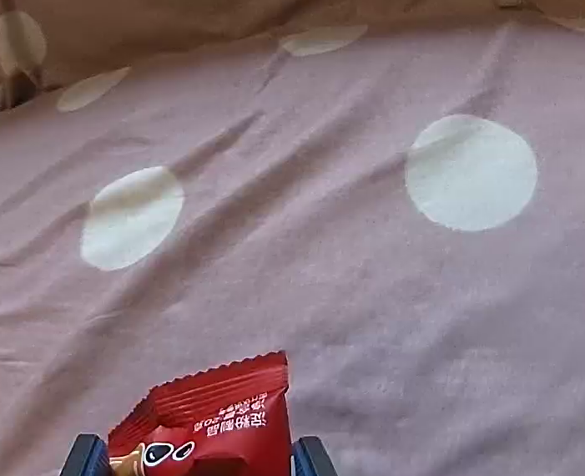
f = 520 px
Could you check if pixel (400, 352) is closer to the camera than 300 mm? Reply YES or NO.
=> YES.
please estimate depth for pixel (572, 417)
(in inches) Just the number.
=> 6.7
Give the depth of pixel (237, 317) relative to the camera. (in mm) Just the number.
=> 237
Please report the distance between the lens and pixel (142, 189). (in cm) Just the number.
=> 30.2
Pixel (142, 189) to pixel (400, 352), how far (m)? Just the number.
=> 0.182
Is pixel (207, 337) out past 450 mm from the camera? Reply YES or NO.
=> NO.
